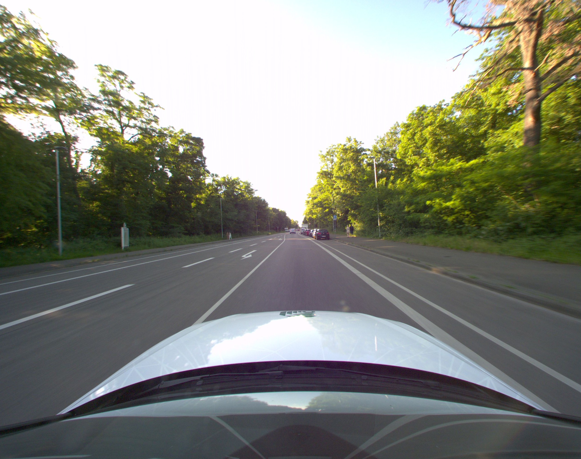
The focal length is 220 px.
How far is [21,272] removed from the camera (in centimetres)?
1110

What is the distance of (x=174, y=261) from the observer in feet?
40.0

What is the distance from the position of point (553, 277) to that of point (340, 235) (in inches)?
1159

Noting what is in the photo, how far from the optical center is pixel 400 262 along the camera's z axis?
9.46 m

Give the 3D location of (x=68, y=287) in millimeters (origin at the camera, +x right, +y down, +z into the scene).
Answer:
(-7154, 1847, 6872)

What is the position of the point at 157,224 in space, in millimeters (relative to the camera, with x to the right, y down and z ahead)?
(-22923, -531, 36370)

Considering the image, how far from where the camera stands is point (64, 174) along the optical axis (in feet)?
64.9

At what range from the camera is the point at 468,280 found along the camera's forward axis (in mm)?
6099

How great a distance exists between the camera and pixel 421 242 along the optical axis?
579 inches

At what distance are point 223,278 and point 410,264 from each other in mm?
7362

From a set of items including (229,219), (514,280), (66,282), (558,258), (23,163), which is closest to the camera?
(514,280)

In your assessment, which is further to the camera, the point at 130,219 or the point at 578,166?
the point at 130,219

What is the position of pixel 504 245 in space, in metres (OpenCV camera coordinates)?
(8.85, 0.74, 9.19)

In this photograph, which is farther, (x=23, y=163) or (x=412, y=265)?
(x=23, y=163)

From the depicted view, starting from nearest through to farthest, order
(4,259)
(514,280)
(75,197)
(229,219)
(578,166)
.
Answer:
(514,280)
(578,166)
(4,259)
(75,197)
(229,219)

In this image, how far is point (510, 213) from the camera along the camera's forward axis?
11.7 meters

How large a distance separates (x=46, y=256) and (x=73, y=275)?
10.2 m

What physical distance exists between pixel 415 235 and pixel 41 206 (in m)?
26.4

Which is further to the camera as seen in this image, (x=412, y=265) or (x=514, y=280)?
(x=412, y=265)

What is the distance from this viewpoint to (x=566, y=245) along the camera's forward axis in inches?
293

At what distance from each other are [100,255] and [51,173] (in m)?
7.24

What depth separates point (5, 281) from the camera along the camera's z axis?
30.4 ft

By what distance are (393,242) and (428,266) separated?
9541 mm
